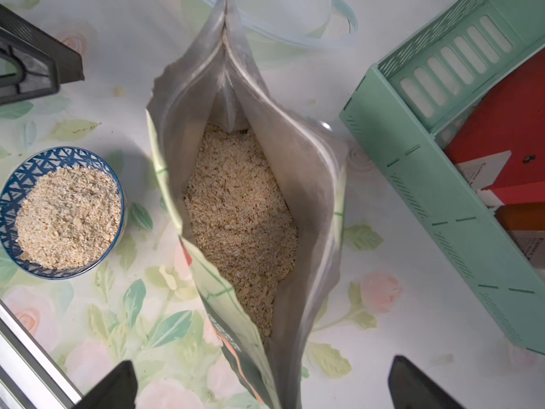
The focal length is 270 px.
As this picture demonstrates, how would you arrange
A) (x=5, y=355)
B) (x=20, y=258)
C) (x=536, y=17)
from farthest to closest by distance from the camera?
(x=536, y=17)
(x=5, y=355)
(x=20, y=258)

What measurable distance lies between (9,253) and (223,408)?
10.24 inches

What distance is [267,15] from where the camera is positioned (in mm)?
373

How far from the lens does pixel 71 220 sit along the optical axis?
0.242 meters

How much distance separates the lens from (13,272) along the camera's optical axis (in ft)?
0.927

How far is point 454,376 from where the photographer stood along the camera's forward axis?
0.312 m

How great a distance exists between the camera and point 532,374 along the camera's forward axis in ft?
1.047

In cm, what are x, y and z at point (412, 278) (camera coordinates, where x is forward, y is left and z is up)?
(32.8, -16.7, -8.3)

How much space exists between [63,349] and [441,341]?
0.429 meters

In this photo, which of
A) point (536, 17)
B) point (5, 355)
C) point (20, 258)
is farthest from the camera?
point (536, 17)

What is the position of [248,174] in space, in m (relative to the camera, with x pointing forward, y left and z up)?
(0.243, 0.022, 0.025)

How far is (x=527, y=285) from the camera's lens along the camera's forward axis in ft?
0.828

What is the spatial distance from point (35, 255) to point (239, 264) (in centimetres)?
20.1

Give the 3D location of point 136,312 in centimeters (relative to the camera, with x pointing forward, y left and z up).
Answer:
(28.8, 15.4, -11.5)

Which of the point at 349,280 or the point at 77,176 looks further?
the point at 349,280

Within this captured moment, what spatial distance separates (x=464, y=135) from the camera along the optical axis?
1.111 ft

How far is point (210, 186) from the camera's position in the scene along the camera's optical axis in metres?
0.233

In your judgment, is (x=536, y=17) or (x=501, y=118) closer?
(x=501, y=118)

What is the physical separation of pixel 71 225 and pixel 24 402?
19.7 cm

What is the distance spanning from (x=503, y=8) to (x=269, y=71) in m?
0.331

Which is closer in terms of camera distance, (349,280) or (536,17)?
(349,280)

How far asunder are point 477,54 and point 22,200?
1.904 feet

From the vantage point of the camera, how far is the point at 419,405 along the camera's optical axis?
7.6 centimetres
